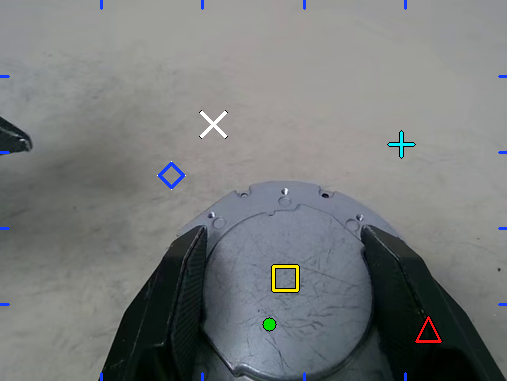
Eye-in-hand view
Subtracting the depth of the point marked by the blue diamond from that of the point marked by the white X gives 2.5 cm.
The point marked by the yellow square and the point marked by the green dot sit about 1.4 cm from each other.
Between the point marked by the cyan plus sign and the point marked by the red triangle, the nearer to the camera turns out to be the point marked by the red triangle.
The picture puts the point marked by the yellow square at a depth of 9.2 cm.
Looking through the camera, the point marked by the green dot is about 8.4 cm away.
